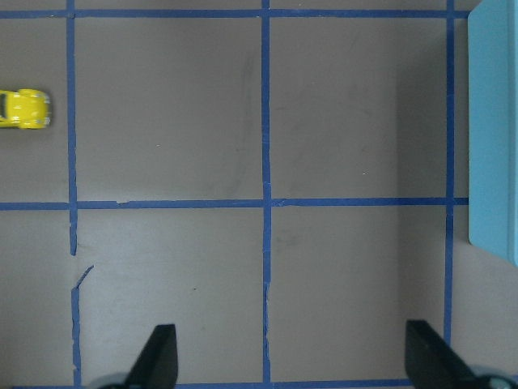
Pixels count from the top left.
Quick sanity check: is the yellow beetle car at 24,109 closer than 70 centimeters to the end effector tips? Yes.
